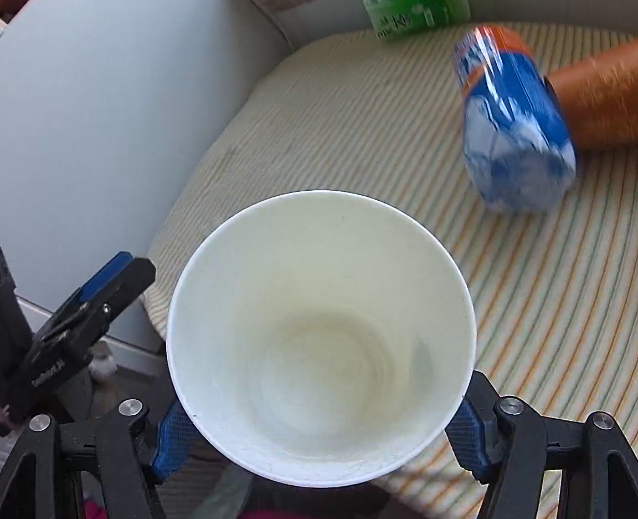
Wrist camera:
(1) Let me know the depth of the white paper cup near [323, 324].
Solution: The camera depth at the white paper cup near [323, 324] is 115mm.
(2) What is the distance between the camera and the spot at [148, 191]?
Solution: The distance from the camera to the spot at [148, 191] is 462mm.
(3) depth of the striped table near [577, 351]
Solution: From where the picture was taken, the striped table near [577, 351] is about 129mm away.
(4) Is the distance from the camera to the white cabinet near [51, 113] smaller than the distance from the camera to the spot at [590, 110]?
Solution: no
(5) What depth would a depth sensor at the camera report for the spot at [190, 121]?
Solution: Judging by eye, the spot at [190, 121] is 473mm from the camera.
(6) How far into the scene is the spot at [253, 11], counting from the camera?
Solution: From the viewpoint of this photo, the spot at [253, 11] is 471mm away.
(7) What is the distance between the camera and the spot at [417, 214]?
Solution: In this image, the depth of the spot at [417, 214] is roughly 219mm.
